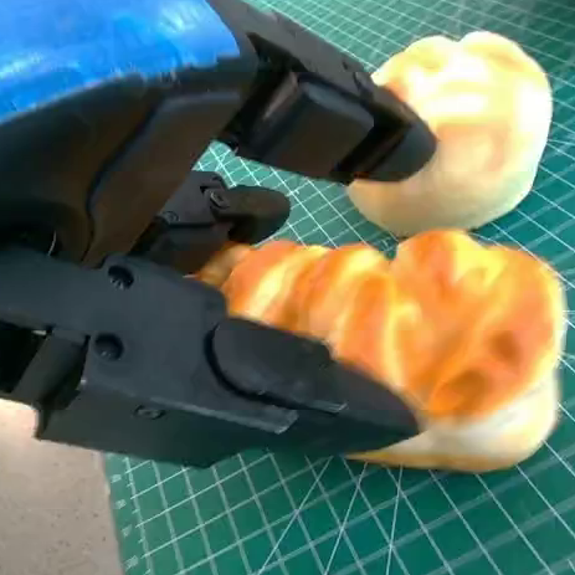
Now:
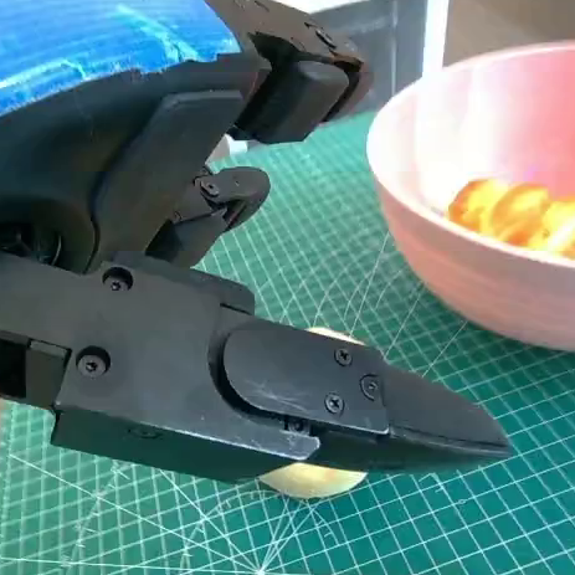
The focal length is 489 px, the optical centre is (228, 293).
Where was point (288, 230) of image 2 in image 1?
[342, 14]
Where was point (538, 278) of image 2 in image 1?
out of view
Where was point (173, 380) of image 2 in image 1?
moved
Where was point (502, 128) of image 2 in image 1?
out of view
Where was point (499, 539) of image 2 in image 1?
out of view
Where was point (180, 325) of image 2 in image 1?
moved
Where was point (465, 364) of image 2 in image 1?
out of view
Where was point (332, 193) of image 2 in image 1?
out of view
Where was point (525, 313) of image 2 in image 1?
out of view
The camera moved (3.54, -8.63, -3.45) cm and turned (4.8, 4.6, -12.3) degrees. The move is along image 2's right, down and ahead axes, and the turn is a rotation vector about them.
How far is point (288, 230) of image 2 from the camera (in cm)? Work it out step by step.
Same point in image 1: (342, 14)
Lens distortion: small
Corrected for the turn = (342, 14) rotated by (-4.8, -4.6, 12.3) degrees = (347, 95)
Shift in y = 95 - 230 = -135 px
Pixels from centre = 95 - 293 = -198 px
Depth = (focal length × move down - pixels from centre × move ahead) / shift = (489 × (-8.63) - (-198) × (-3.45)) / (-135) = (-4220.07 - 683.1) / (-135) = -4903.17 / (-135) = 36.3 cm
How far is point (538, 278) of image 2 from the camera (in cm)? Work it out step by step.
Same point in image 1: out of view, so can't triangulate
Depth by eye ≈ 18.0 cm
